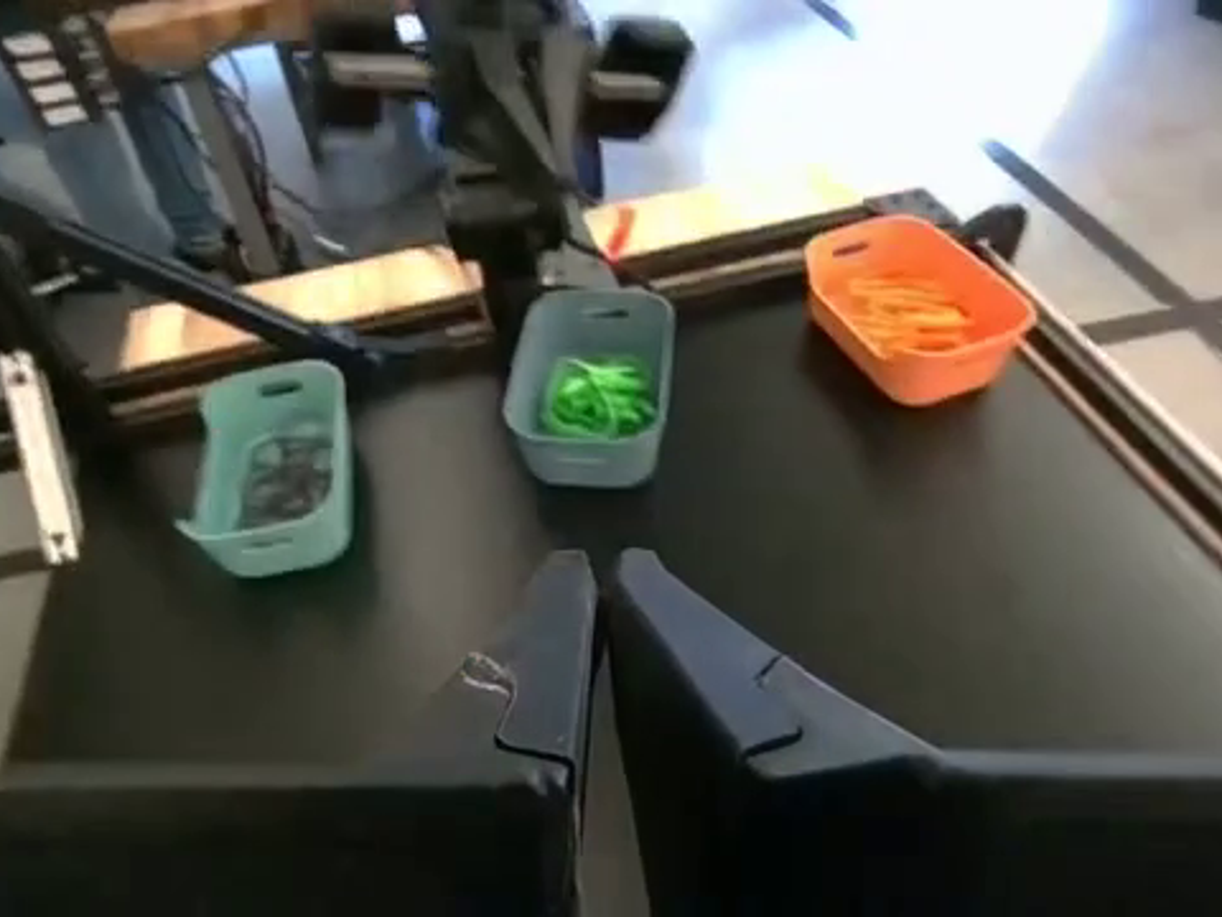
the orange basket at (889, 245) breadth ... 166 millimeters
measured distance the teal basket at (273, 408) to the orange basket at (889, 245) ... 496 millimeters
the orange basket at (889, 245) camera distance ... 658 millimeters
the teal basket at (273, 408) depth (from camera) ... 622 millimeters
